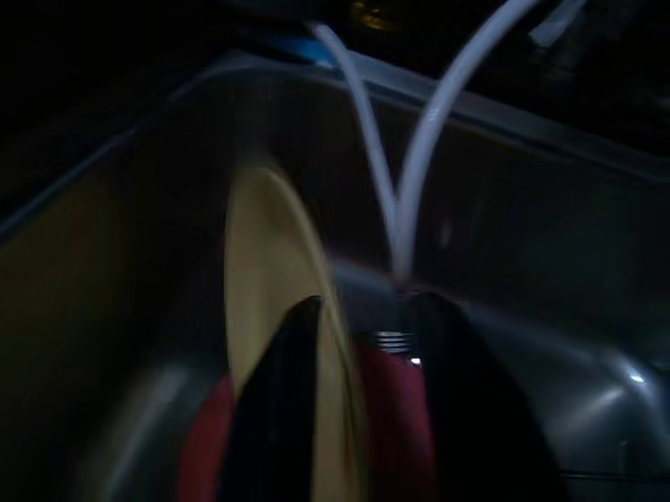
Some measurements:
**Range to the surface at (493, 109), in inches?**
Its depth is about 11.0 in.

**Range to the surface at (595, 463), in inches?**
Its depth is about 13.5 in.

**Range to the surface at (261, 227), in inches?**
Its depth is about 8.8 in.

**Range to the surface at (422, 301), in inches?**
Its depth is about 3.8 in.

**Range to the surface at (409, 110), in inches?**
Its depth is about 10.9 in.

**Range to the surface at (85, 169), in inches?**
Its depth is about 8.4 in.

